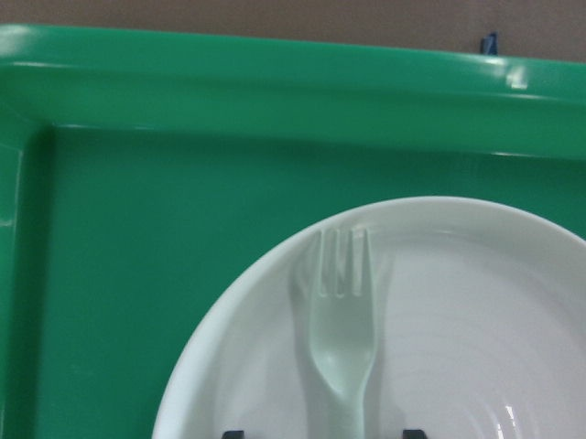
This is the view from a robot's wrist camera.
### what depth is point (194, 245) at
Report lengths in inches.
6.2 in

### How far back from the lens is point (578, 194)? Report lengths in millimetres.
164 mm

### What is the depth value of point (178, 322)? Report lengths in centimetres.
15.7 cm

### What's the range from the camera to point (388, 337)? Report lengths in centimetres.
15.1 cm

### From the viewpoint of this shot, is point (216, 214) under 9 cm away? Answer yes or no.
no

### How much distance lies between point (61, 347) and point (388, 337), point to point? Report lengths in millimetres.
118 mm

